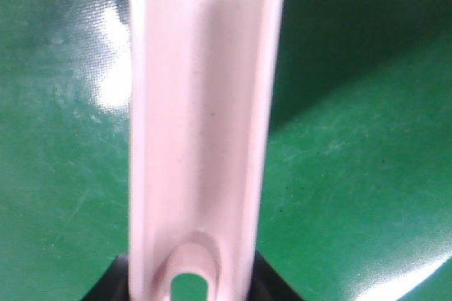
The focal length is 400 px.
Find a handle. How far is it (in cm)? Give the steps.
Location: (198, 164)
Opposite edges: (130, 196), (259, 197)
Span in the image = sqrt((259 - 130)**2 + (197 - 196)**2) = 129 px
Actual span ~ 3.3 cm
Depth = focal length * actual span / span in the image = 400 * 3.3 / 129 = 10.2 cm
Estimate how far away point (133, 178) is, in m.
0.099
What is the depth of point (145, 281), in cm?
10.9
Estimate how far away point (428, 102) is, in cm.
16.2
